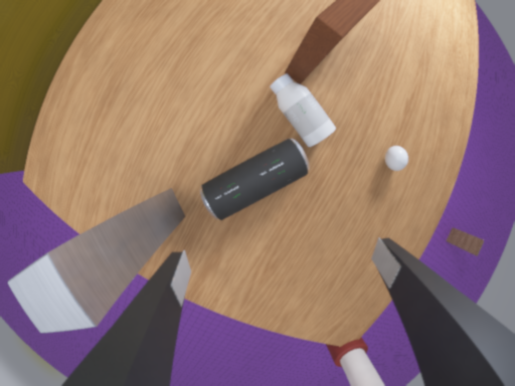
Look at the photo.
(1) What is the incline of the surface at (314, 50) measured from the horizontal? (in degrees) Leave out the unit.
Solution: 90
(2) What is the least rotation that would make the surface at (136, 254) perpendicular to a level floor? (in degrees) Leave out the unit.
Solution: 0
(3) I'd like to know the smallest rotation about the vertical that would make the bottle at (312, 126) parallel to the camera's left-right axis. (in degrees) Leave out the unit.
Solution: 52
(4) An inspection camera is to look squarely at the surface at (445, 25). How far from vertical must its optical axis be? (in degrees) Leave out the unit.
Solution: 0
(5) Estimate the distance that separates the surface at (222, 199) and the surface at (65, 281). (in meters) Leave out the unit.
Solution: 0.186
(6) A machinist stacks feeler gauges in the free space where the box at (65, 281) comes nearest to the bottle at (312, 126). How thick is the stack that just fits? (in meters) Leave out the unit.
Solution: 0.184
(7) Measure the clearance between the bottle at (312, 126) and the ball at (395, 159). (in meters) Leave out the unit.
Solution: 0.105
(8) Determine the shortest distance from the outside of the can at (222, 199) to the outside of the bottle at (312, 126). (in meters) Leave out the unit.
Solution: 0.013
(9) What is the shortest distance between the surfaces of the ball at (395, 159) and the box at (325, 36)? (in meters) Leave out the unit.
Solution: 0.168
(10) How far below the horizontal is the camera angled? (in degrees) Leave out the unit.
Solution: 79
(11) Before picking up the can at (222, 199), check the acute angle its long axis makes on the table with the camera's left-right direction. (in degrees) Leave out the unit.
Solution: 28
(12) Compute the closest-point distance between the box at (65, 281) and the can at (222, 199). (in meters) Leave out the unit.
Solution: 0.044
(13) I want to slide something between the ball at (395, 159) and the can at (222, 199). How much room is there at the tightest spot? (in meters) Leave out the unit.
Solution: 0.140
